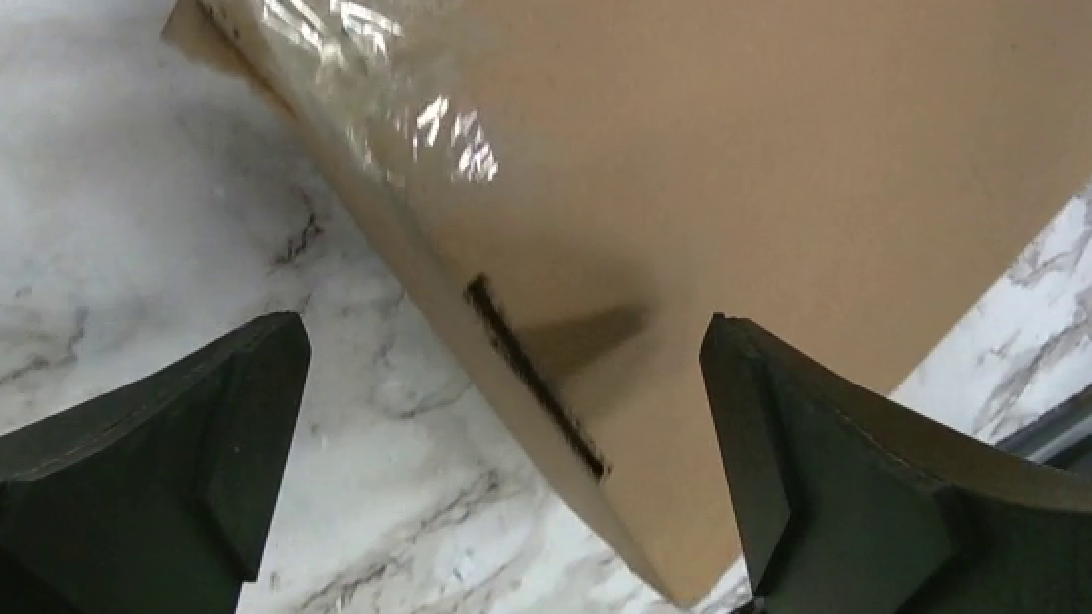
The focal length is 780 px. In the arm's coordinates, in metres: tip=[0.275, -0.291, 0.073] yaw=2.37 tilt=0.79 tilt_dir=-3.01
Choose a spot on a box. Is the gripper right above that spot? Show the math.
Box: pixel (767, 36)
Where the gripper would land: (503, 334)
Gap right in the picture ≈ 0.059 m
Gap up in the picture ≈ 0.054 m
Picture right, in the arm's axes = (cos(yaw), sin(yaw)) = (cos(2.37), sin(2.37)) = (-0.717, 0.697)
Picture up, in the arm's axes = (-sin(yaw), cos(yaw)) = (-0.697, -0.717)
Move = gap right * picture right + gap up * picture up = 0.059 * (-0.717, 0.697) + 0.054 * (-0.697, -0.717) = (-0.080, 0.002) m
Goal = tip + move = (0.275, -0.291) + (-0.080, 0.002) = (0.195, -0.289) m
Distance to move = sqrt((-0.080)^2 + 0.002^2) = 0.080 m
Lined up (within 0.02 m)? 0.080 >= 0.02, so no
